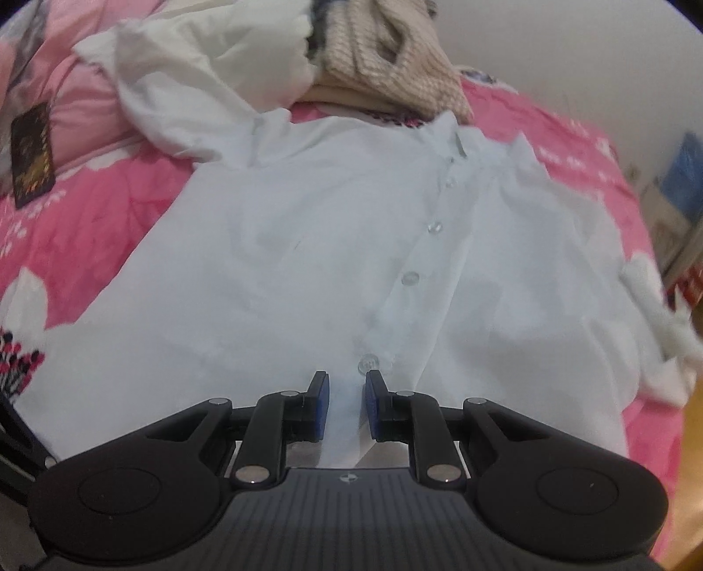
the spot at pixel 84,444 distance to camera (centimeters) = 12.4
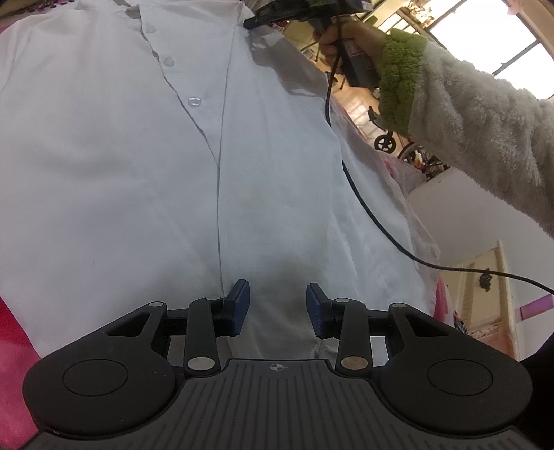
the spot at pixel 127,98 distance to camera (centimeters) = 14.9
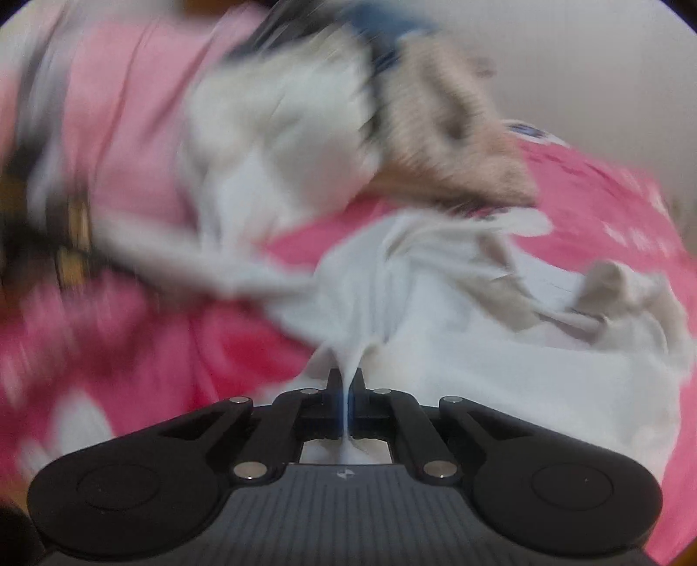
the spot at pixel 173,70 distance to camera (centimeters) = 36.6
